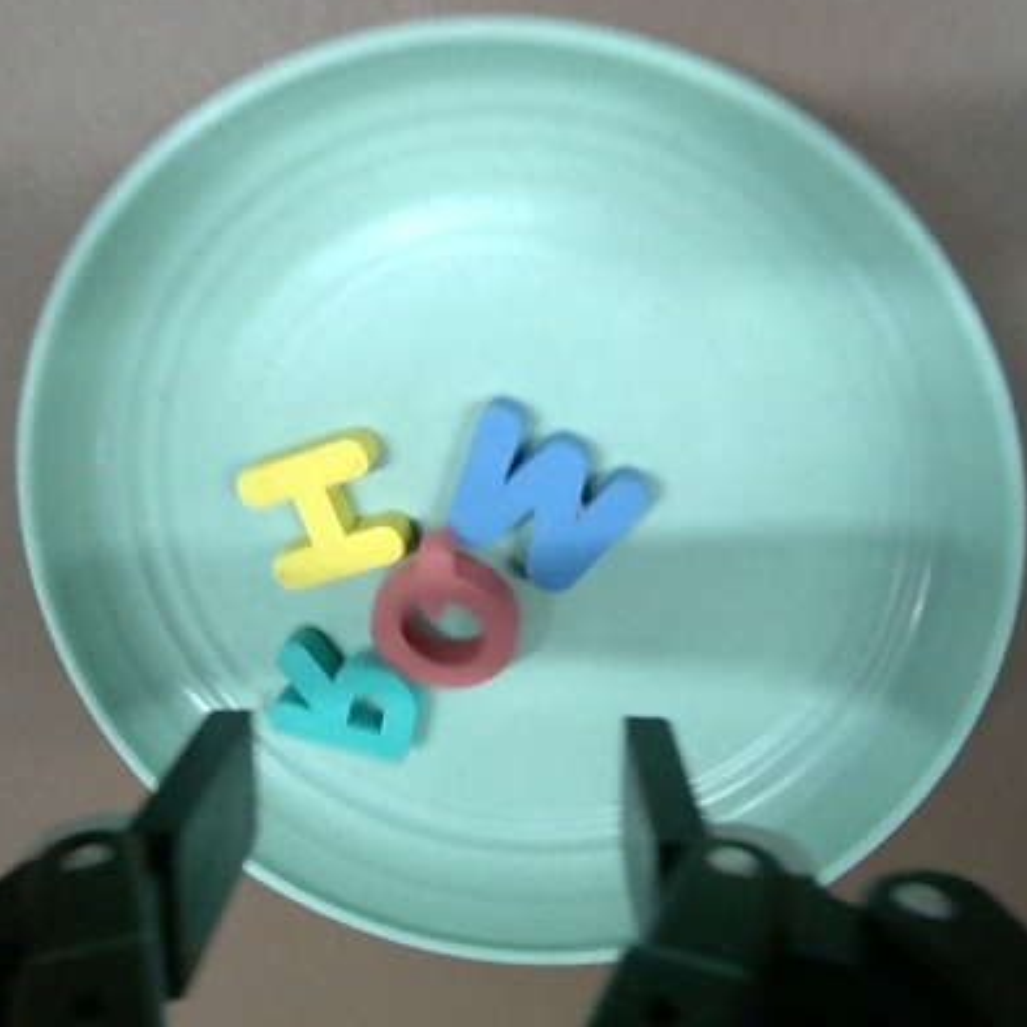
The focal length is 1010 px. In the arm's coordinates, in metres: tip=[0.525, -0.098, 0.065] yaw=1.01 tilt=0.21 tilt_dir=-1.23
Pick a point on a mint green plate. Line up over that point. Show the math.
Mint green plate: pixel (754, 272)
Going straight down, the gripper lands at: (487, 632)
Gap right in the image: about 0.053 m
Gap up in the image: about 0.077 m
Image right, in the arm's axes = (cos(yaw), sin(yaw)) = (cos(1.01), sin(1.01)) = (0.532, 0.847)
Image up, in the arm's axes = (-sin(yaw), cos(yaw)) = (-0.847, 0.532)
Move = gap right * image right + gap up * image up = 0.053 * (0.532, 0.847) + 0.077 * (-0.847, 0.532) = (-0.037, 0.086) m
Goal = tip + move = (0.525, -0.098) + (-0.037, 0.086) = (0.488, -0.012) m
Distance to move = sqrt((-0.037)^2 + 0.086^2) = 0.094 m
Already lined up (within 0.02 m)? 0.094 >= 0.02, so no
